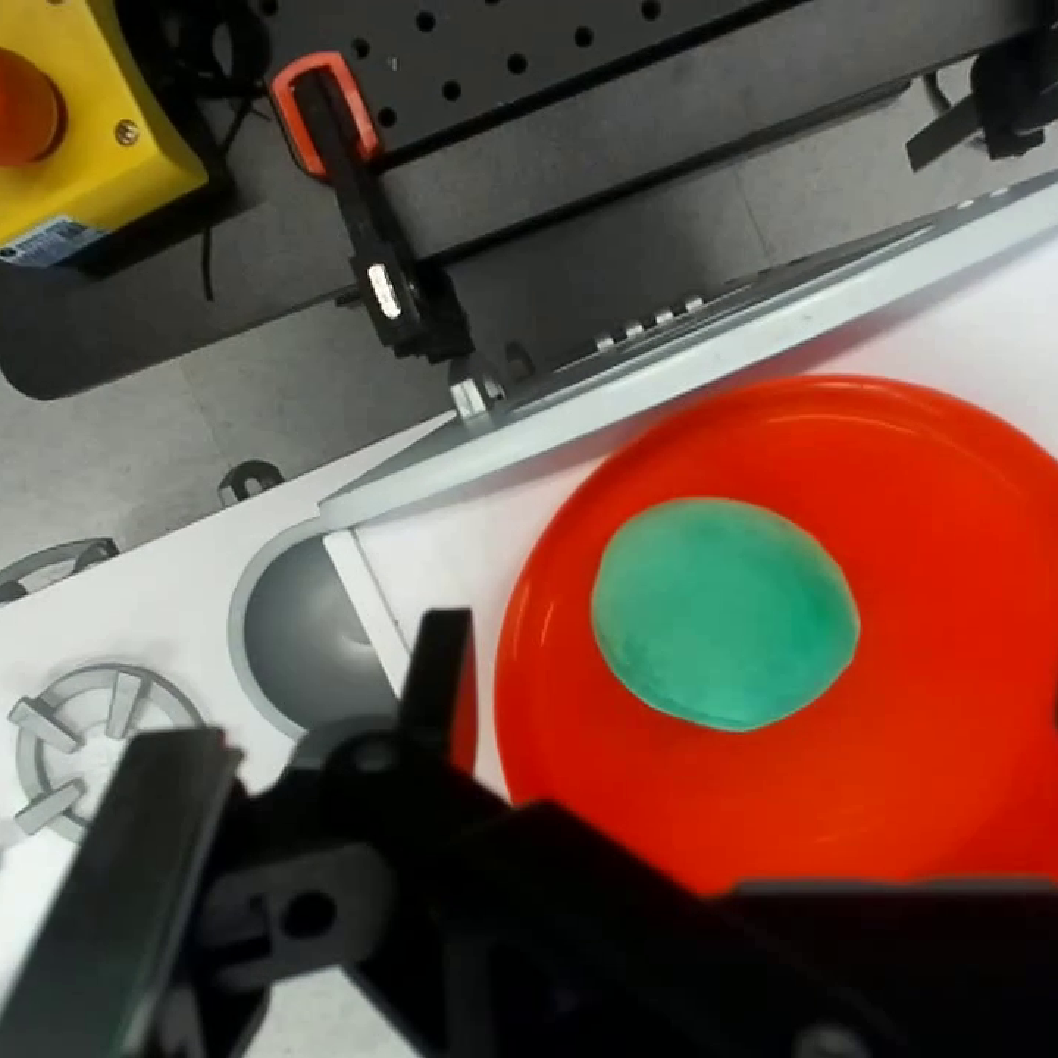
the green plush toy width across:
6.7cm
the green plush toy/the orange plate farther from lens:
The orange plate
